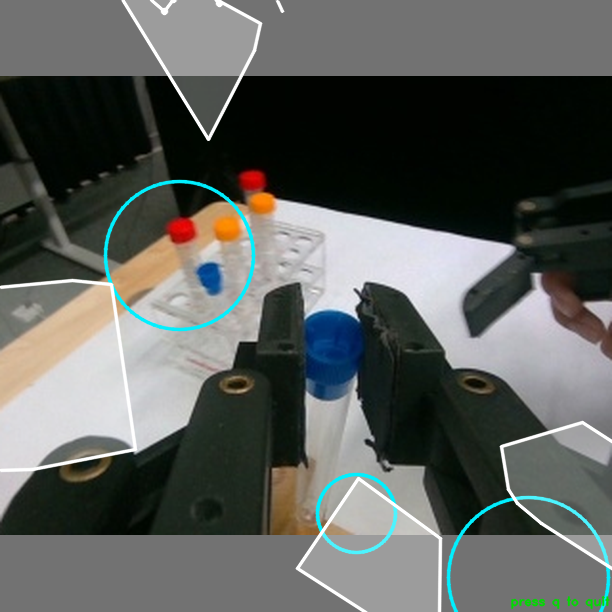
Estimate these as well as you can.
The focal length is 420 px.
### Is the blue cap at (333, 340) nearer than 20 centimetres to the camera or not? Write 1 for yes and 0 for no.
1

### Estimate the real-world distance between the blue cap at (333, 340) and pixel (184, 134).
146.4 centimetres

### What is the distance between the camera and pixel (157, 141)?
262.1 centimetres

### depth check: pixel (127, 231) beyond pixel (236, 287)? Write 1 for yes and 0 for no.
1

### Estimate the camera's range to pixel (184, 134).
137.0 centimetres

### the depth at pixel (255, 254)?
38.1 centimetres

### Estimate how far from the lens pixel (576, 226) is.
20.9 centimetres

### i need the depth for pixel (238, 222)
32.3 centimetres

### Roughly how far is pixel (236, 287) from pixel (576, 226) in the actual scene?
23.7 centimetres

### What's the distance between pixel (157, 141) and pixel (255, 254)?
261.5 centimetres

